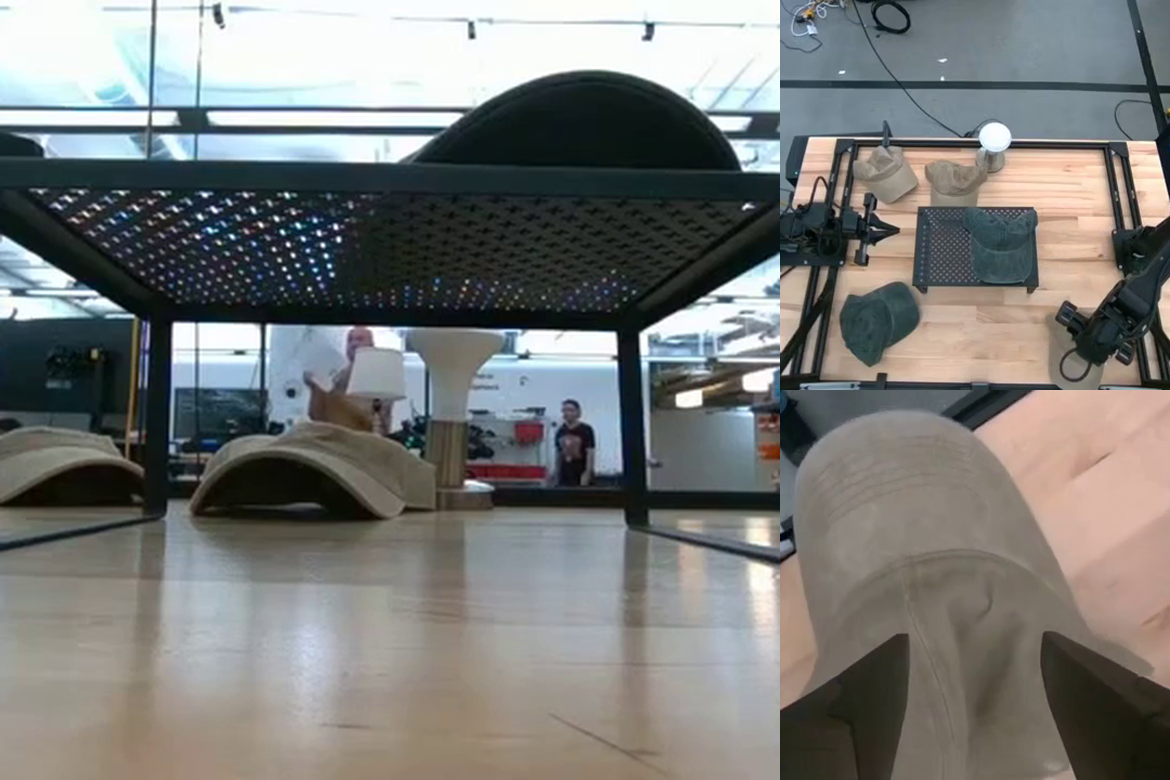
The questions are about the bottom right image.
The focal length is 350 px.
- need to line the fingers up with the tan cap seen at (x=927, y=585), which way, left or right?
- left
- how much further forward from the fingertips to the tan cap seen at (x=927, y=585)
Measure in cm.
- roughly 4.9 centimetres
